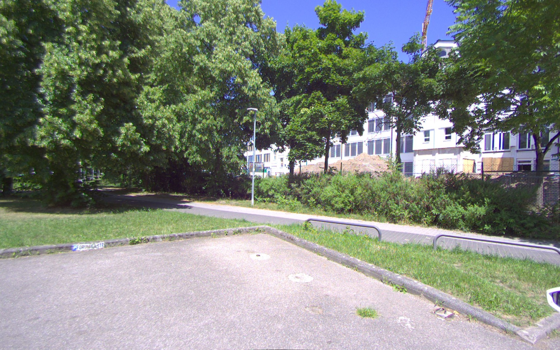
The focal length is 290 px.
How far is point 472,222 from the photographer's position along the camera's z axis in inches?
361

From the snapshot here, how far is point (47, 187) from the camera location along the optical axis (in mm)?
10990

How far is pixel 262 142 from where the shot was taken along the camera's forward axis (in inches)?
743

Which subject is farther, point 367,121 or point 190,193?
point 367,121

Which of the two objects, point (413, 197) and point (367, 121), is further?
point (367, 121)

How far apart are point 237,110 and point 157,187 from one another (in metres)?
10.4

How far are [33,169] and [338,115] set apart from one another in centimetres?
1195

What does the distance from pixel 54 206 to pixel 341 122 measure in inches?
436

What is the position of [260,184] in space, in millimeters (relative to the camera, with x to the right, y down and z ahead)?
(-1172, 376, 15345)

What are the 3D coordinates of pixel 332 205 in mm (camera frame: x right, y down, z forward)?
(2095, 1153, 11984)

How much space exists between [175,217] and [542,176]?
74.6 feet

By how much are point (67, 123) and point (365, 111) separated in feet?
39.0

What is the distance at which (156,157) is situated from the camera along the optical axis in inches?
477

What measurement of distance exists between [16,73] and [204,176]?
1277 cm

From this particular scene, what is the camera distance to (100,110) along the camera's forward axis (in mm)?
9790

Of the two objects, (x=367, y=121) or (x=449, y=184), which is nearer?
(x=449, y=184)

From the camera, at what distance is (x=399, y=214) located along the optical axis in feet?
33.9

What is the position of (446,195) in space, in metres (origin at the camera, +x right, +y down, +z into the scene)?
(5.45, 0.60, 9.49)

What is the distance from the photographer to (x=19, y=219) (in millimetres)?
6867

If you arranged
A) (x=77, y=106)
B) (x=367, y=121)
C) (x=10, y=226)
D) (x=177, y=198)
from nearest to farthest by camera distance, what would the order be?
(x=10, y=226) → (x=77, y=106) → (x=177, y=198) → (x=367, y=121)

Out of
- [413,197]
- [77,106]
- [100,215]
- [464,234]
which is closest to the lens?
[464,234]

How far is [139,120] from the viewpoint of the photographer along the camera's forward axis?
1211 centimetres

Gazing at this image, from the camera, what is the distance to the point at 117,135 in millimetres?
9866
